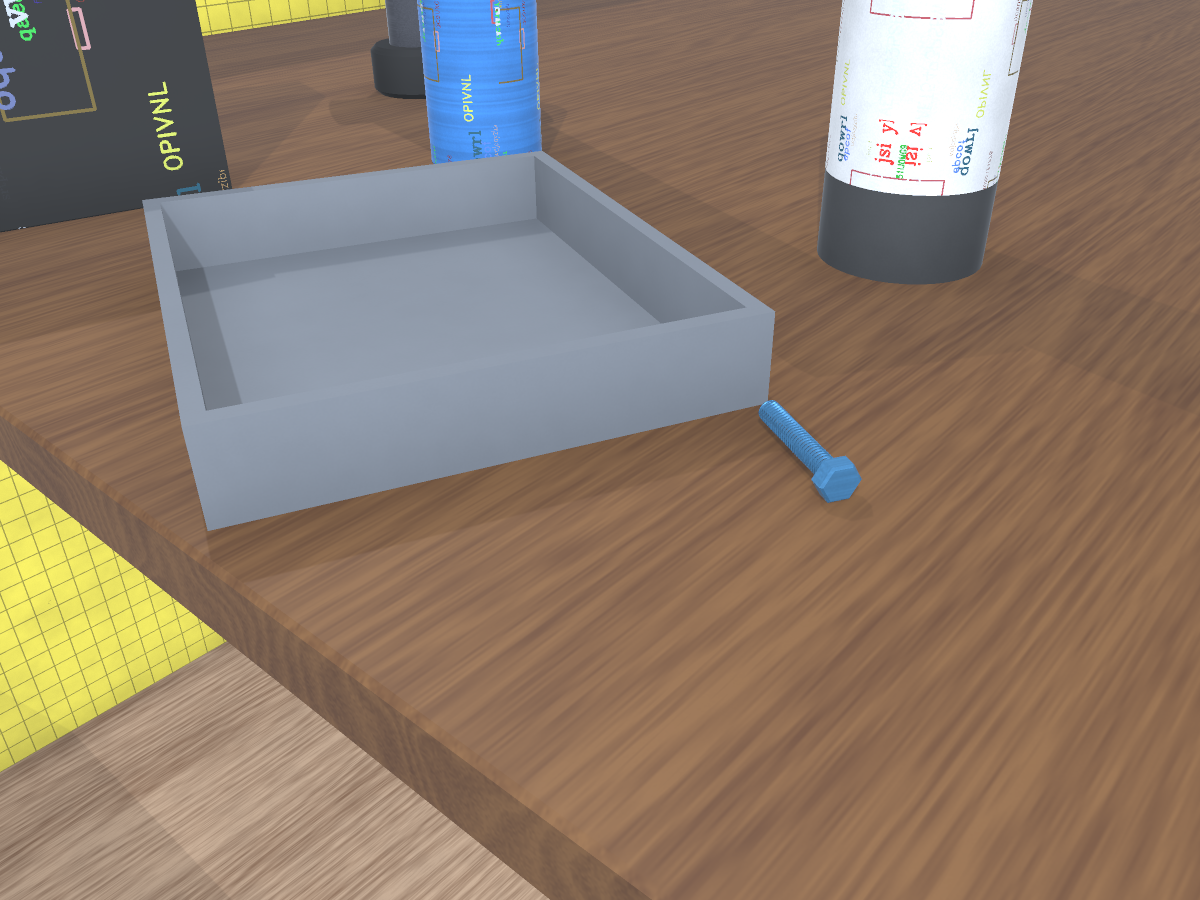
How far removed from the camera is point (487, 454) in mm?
329

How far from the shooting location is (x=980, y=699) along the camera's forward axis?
0.242m

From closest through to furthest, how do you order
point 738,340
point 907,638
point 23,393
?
1. point 907,638
2. point 738,340
3. point 23,393

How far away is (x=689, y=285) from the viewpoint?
0.387 metres

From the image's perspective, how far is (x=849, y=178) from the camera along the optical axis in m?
0.452

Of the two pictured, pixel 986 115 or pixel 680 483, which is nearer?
pixel 680 483

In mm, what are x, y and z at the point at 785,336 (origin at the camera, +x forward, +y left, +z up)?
(413, -74, 45)

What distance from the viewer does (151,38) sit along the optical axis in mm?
527

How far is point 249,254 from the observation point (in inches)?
18.96

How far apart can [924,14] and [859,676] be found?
280 mm

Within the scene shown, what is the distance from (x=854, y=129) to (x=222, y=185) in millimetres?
347

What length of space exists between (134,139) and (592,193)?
259 millimetres

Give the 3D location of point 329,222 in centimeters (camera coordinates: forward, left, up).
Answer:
(48.9, 12.8, 10.8)

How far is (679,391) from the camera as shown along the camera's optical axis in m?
0.348

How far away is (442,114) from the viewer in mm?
585

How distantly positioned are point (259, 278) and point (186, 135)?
0.148 m
